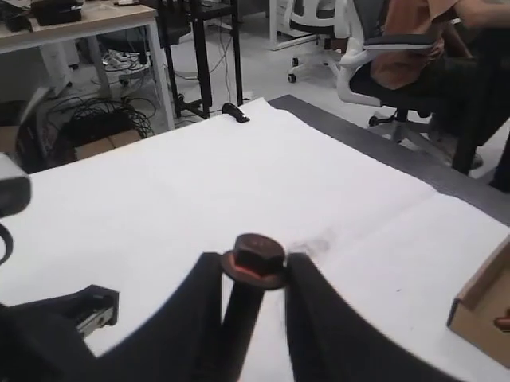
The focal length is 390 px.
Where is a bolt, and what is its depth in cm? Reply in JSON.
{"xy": [257, 254], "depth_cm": 11.0}
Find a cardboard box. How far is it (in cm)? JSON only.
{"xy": [119, 139], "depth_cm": 189.0}
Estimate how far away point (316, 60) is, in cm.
313.6
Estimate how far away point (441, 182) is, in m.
0.553
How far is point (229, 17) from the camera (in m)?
2.083
